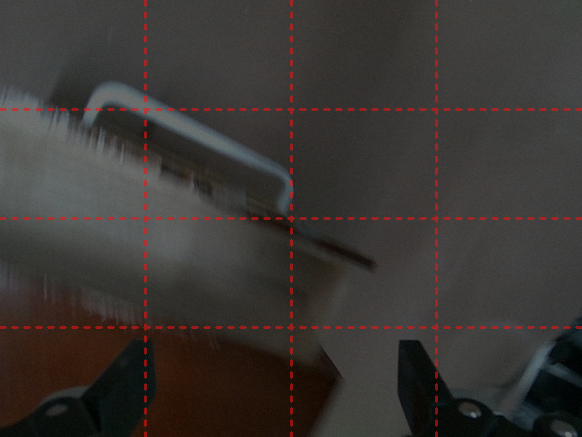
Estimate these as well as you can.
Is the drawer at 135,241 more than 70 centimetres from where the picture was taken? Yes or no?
no

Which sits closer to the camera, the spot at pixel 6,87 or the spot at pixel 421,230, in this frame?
the spot at pixel 6,87

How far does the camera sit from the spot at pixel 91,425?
around 10.4 centimetres

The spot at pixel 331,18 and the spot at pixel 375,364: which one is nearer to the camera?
the spot at pixel 331,18

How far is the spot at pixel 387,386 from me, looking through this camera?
around 60.6 centimetres

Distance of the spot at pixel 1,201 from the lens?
around 31.0 centimetres

